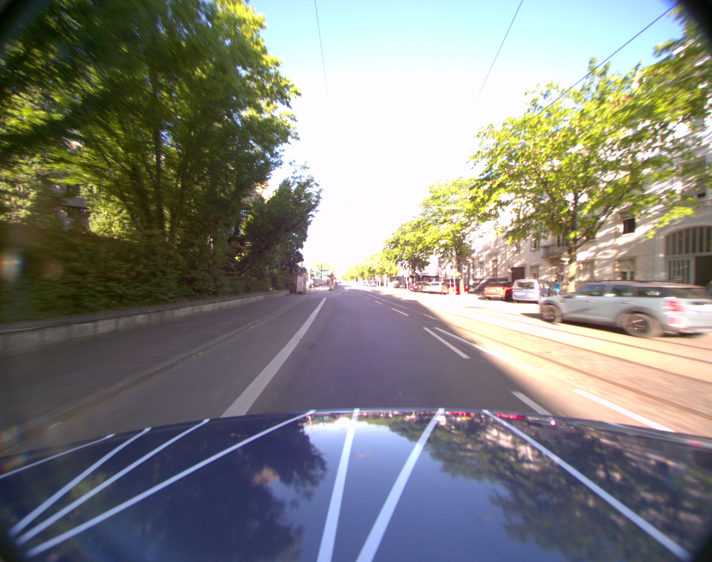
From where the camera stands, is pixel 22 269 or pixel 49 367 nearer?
pixel 49 367

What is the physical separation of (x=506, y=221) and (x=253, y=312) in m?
28.3

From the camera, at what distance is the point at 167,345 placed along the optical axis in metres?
6.35

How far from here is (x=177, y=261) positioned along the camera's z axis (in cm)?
875

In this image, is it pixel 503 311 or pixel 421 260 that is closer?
pixel 503 311

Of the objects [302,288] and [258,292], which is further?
[302,288]

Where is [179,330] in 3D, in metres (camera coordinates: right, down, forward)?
(-5.64, 1.48, 7.91)

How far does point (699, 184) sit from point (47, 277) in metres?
23.4

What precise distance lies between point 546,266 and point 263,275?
81.0ft

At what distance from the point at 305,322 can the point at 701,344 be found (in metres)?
11.0

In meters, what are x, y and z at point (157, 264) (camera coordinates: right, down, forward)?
(-6.71, -0.64, 8.41)

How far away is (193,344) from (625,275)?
25.6 meters

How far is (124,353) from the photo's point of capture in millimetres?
5542

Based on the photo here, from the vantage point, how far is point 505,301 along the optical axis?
66.1 feet

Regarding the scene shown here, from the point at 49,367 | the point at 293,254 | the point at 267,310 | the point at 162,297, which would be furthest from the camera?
the point at 293,254

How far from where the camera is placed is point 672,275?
14645 millimetres

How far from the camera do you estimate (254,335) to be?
26.3ft

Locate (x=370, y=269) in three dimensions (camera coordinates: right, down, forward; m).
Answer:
(4.02, -4.50, 79.41)

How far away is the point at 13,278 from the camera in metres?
5.75

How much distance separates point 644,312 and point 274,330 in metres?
10.7

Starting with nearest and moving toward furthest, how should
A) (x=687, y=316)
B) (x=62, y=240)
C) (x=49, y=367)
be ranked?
(x=49, y=367) → (x=687, y=316) → (x=62, y=240)

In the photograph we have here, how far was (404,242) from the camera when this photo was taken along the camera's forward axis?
39028mm

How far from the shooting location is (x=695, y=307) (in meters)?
5.90
